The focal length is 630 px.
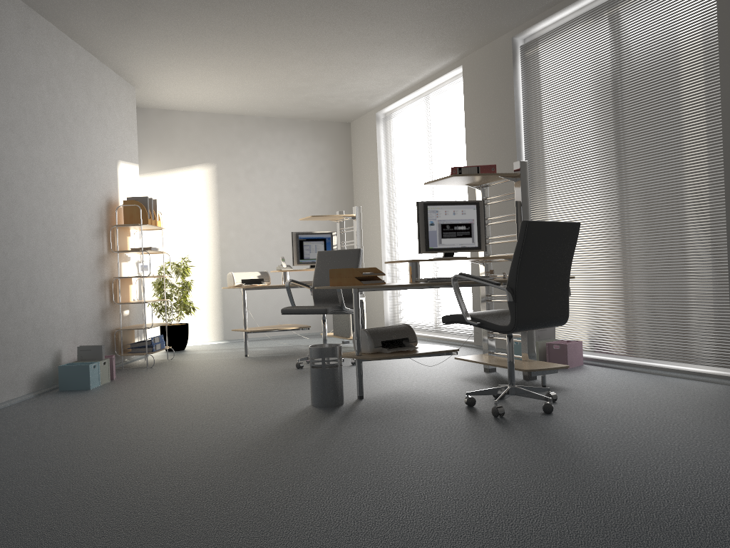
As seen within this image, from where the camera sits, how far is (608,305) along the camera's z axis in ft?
16.4

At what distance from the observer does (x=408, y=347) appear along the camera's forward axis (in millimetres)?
4316

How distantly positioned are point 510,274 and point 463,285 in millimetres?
779

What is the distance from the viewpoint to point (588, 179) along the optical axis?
16.9 feet

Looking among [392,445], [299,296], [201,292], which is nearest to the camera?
[392,445]

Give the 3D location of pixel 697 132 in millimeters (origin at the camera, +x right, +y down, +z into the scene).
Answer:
(2239, -953, 4256)

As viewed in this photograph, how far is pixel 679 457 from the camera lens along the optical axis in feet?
8.48

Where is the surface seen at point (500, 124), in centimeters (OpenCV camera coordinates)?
(129, -142, 603)

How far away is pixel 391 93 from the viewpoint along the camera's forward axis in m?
7.68

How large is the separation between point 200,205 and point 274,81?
6.56ft

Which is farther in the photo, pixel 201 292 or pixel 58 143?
pixel 201 292

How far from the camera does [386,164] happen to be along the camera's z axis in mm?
8409

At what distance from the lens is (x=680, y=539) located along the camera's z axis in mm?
1816

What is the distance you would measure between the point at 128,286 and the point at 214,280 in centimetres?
180

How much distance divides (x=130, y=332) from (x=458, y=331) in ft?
11.5

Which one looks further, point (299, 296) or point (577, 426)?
point (299, 296)

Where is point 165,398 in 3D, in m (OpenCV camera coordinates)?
(-1.39, 0.87, 4.40)

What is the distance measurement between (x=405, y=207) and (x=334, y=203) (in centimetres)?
127

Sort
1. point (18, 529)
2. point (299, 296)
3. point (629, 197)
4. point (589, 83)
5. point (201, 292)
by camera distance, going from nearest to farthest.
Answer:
1. point (18, 529)
2. point (629, 197)
3. point (589, 83)
4. point (201, 292)
5. point (299, 296)

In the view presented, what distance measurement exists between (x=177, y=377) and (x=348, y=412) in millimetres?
2243

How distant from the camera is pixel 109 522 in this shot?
214 cm

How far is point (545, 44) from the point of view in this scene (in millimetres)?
5533

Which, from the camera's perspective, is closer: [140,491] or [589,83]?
[140,491]
